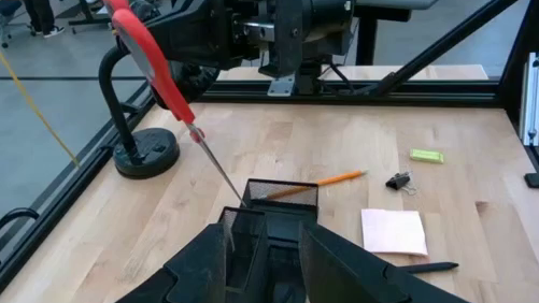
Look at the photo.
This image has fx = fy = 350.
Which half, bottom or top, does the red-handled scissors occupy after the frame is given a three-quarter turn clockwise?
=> bottom
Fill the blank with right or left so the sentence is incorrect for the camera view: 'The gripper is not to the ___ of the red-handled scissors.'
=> right
